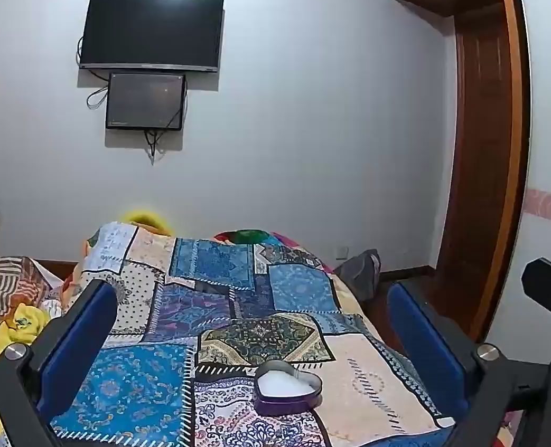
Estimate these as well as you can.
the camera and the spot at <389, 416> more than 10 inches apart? Yes.
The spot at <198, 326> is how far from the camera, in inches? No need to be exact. About 25 inches.
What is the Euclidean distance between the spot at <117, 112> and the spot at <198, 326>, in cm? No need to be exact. The distance is about 124 centimeters.
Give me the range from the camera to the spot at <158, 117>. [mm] 1473 millimeters or so.
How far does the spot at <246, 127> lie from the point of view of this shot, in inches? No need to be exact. Approximately 67 inches.
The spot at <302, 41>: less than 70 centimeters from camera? No.
